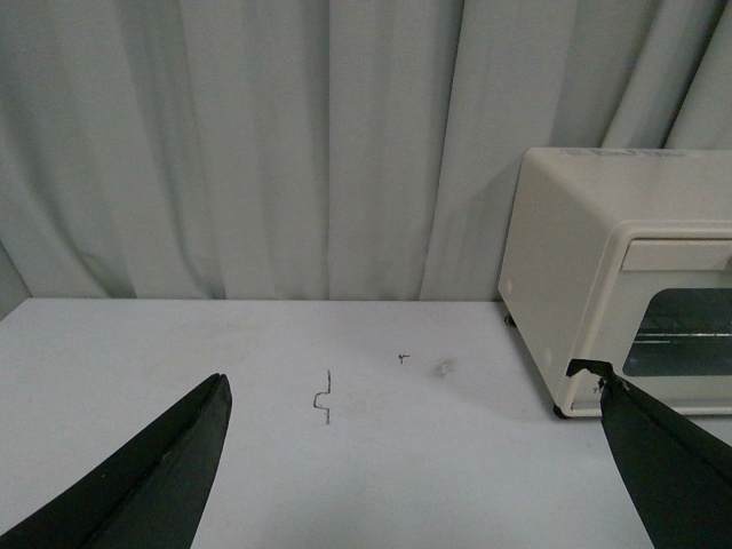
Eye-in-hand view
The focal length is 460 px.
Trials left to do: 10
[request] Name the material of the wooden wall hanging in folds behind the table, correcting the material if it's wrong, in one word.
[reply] Fabric
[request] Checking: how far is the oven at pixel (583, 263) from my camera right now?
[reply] 35.3 cm
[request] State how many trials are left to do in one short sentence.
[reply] There are 10 trials left to do.
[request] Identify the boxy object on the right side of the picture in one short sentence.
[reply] It is a cream-colored toaster oven.
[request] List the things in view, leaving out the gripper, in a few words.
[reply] Curtain, white table, toaster oven
